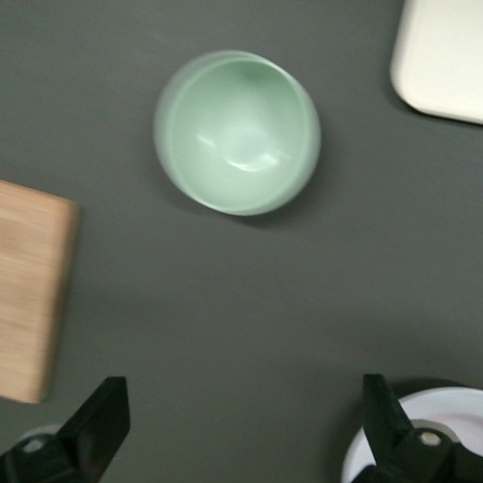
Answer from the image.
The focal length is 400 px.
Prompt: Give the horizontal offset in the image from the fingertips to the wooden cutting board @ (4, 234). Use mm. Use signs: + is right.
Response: -276

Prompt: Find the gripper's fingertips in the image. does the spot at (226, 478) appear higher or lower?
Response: Lower.

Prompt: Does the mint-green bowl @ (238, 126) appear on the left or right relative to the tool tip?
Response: left

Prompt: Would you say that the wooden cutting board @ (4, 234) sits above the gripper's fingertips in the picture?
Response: Yes.

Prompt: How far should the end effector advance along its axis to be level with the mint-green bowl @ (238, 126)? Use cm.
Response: 24.9

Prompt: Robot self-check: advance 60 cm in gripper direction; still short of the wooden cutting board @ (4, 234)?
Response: No.

